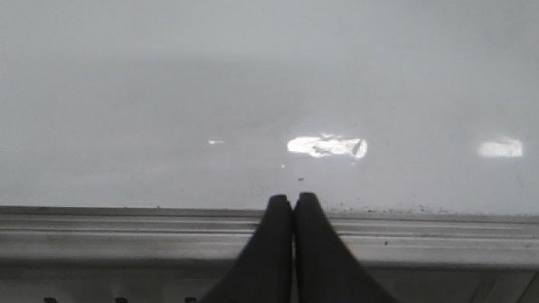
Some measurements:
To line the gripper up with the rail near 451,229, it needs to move 6.0 centimeters right.
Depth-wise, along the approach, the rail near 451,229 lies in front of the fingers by 4.3 centimeters.
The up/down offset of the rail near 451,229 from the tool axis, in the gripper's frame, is 3.2 centimeters down.
